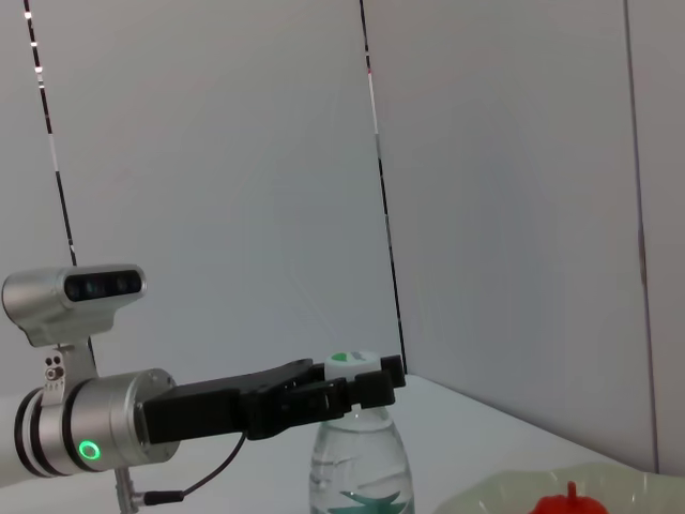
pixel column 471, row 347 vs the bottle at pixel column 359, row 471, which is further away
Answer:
Pixel column 471, row 347
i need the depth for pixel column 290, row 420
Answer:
About 0.378 m
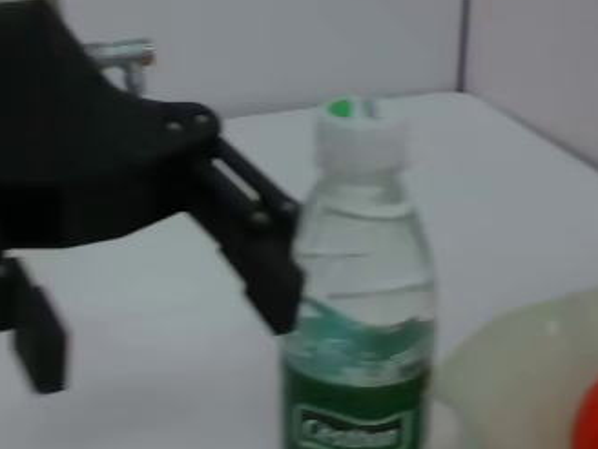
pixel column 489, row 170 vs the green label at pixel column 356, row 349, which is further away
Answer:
Pixel column 489, row 170
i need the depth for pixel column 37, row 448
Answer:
About 0.493 m
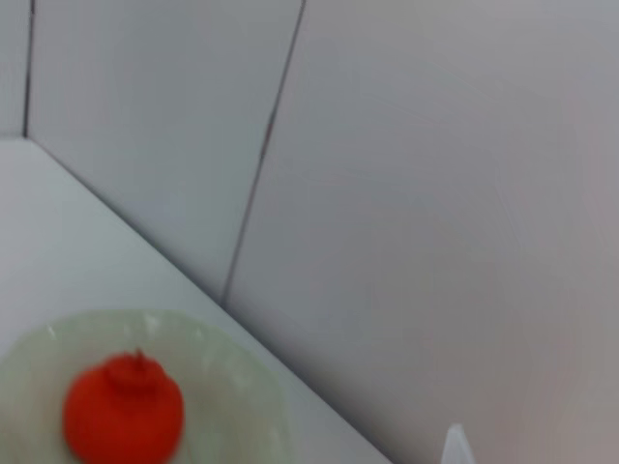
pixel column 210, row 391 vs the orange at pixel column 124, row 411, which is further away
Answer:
Pixel column 210, row 391
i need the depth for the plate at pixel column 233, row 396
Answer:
About 0.490 m
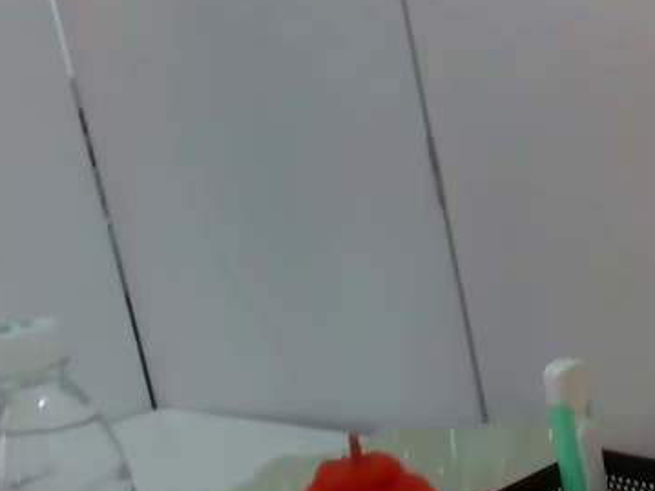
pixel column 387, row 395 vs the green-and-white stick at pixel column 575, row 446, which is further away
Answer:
Pixel column 387, row 395
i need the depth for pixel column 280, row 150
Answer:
About 0.826 m
